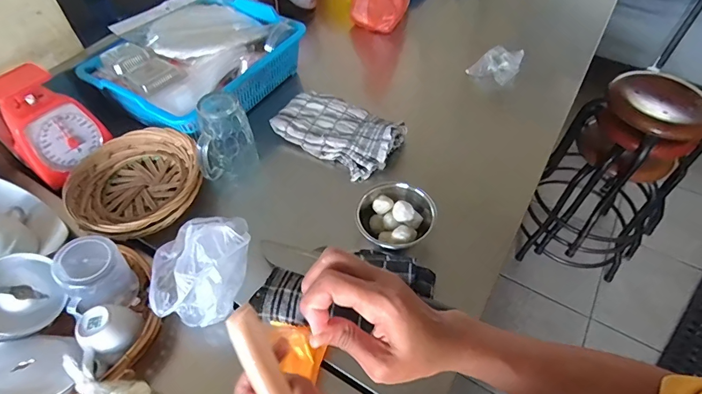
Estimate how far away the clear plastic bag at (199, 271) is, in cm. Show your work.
Endpoints: (199, 217), (199, 327)
Actual size ≈ 13.9 cm
Size in pixels = 327 - 217 = 110 px
Focal length ≈ 400 px
Distance = focal length * actual size / size in pixels = 400 * 13.9 / 110 = 50.5 cm
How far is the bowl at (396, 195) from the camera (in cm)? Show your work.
Endpoints: (355, 214), (436, 214)
Actual size ≈ 11.7 cm
Size in pixels = 436 - 355 = 81 px
Distance = focal length * actual size / size in pixels = 400 * 11.7 / 81 = 57.8 cm
